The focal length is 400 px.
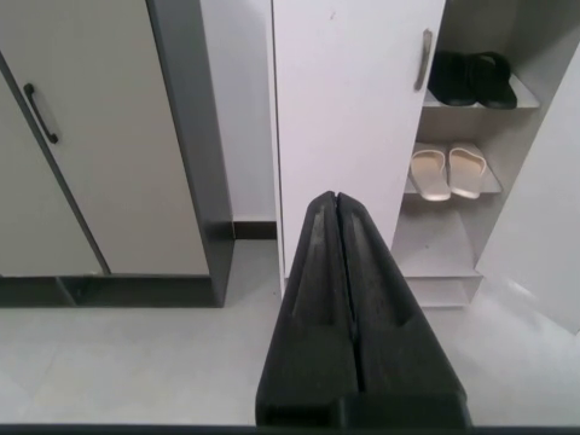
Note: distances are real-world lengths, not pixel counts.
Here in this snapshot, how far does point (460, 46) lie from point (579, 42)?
0.970ft

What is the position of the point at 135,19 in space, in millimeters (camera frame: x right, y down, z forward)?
(-224, -287, 586)

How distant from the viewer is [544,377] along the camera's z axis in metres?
0.908

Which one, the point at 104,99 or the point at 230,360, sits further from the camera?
the point at 230,360

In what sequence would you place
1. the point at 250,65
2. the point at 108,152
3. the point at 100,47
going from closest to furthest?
1. the point at 100,47
2. the point at 108,152
3. the point at 250,65

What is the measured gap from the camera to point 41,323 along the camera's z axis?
1.048 m

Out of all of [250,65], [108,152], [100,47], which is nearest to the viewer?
[100,47]

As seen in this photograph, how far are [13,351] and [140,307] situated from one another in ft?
1.018

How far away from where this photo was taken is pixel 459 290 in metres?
1.049

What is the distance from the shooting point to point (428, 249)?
1.014 metres

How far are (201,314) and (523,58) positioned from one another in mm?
944

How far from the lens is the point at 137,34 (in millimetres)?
598

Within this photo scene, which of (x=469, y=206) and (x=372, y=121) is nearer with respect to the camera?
(x=372, y=121)

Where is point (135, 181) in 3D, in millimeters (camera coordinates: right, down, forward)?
(-301, -69, 785)

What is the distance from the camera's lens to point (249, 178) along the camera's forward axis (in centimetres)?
111.5

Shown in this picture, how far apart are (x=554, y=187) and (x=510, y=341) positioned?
454 mm

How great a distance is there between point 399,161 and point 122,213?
0.571 m

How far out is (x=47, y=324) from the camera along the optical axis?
41.22 inches

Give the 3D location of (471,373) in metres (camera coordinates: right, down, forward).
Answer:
(0.428, 0.370, 0.916)

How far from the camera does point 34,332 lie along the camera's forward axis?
1.029 meters

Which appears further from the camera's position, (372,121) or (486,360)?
(486,360)

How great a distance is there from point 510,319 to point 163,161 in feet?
3.043

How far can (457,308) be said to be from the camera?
1.035m
